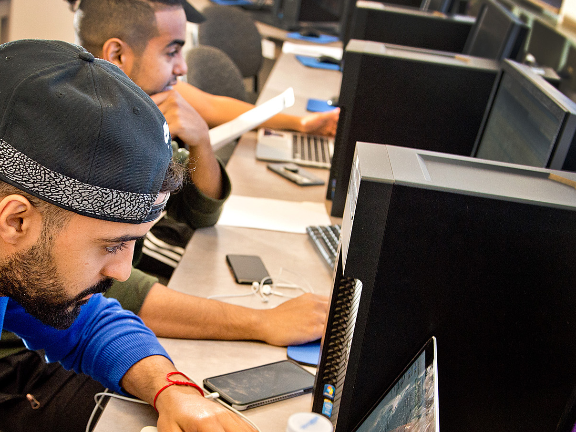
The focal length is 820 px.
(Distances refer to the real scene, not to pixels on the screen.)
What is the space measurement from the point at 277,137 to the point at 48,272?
1.76 m

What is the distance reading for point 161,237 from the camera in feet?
6.31

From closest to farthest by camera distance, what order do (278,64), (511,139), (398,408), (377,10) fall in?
1. (398,408)
2. (511,139)
3. (377,10)
4. (278,64)

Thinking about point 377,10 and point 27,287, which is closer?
point 27,287

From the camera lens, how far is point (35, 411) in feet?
4.65

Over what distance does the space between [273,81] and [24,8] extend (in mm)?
2891

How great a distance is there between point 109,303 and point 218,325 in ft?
0.61

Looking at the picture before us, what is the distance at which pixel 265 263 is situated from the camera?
166cm

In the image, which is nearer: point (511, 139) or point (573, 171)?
point (573, 171)

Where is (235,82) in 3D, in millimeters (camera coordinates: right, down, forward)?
(-211, -522, 3267)

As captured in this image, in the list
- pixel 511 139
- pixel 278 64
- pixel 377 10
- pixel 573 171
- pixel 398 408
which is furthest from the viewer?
pixel 278 64

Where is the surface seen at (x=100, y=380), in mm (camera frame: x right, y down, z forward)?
(-280, 247, 1199)

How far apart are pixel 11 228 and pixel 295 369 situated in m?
0.57

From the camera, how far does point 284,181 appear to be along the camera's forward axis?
2.21 meters

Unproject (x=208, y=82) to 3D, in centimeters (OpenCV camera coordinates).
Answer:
(-30, -50, 314)

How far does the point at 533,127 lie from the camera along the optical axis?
138 cm

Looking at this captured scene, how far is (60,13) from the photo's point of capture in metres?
5.52

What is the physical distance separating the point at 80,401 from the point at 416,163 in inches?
30.4

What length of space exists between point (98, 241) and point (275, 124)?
73.1 inches

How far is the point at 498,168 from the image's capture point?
1049 millimetres

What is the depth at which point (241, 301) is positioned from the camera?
1484mm

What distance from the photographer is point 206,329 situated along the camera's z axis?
1353 mm

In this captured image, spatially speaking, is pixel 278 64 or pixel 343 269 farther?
pixel 278 64
